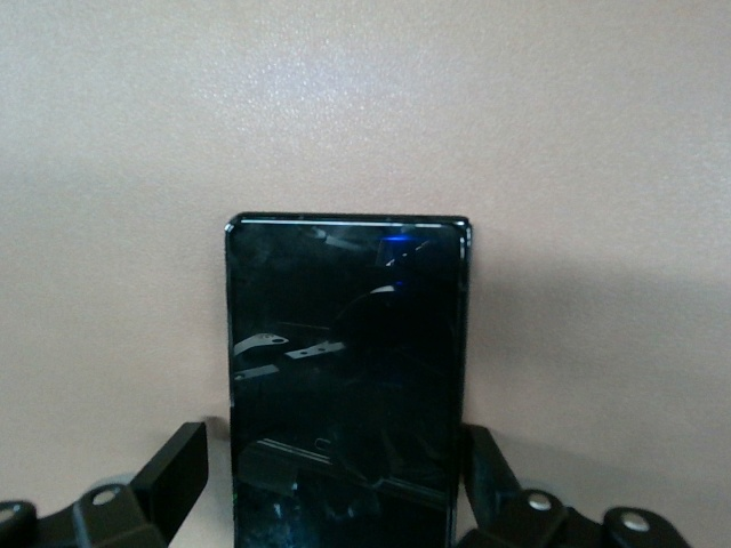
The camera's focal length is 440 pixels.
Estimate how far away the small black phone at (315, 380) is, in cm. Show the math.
True size ≈ 7.1 cm
Endpoints: (230, 380), (463, 380)
Apparent size = 463 - 230 = 233 px
Distance from the camera = focal length * true size / apparent size = 440 * 7.1 / 233 = 13.4 cm
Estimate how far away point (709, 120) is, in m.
0.121
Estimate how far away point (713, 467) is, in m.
0.137
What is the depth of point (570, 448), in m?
0.140
